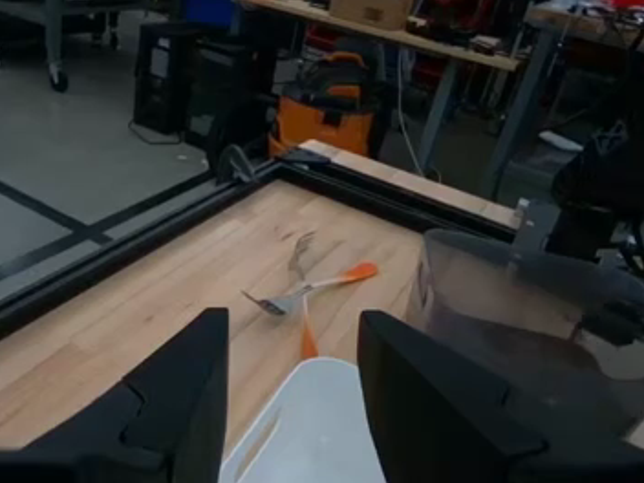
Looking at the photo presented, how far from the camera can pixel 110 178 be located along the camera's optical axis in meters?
2.489

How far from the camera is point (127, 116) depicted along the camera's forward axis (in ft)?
10.429

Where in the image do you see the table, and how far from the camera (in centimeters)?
(118, 317), 46.6 centimeters

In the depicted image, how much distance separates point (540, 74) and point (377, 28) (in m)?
0.702

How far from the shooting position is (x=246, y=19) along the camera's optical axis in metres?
3.086

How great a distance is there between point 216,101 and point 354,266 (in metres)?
2.444

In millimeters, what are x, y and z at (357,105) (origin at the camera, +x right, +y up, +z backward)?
(156, 630, -2776)

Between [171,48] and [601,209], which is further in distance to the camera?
[171,48]

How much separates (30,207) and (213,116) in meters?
1.079

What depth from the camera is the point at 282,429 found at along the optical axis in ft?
1.222

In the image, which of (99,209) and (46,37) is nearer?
(99,209)

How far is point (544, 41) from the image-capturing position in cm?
236.6

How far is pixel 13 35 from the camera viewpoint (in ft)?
11.334

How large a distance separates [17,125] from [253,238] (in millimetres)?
2616

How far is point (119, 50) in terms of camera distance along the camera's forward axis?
13.914 feet

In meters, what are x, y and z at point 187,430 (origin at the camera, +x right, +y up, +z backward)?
(-0.015, -0.021, -0.065)

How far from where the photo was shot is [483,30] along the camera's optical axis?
9.755 feet

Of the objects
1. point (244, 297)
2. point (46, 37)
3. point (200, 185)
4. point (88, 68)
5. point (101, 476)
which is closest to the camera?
point (101, 476)
